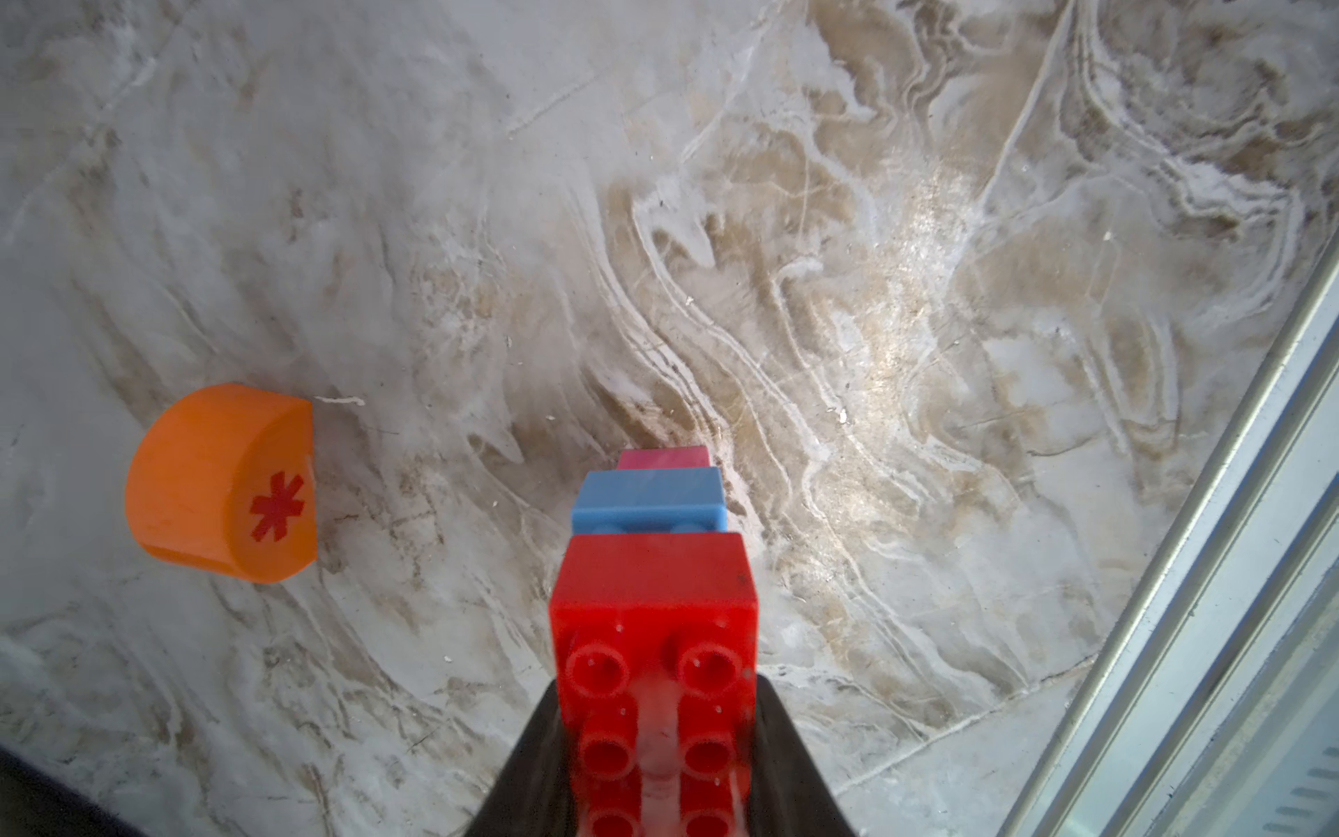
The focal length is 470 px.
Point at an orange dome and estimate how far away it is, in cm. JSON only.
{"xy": [217, 485], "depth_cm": 14.5}
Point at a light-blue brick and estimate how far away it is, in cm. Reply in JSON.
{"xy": [648, 499], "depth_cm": 9.8}
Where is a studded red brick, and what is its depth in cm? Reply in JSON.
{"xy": [653, 623], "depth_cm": 7.0}
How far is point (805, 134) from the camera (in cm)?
14.0
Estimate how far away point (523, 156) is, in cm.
14.5
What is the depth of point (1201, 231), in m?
0.143
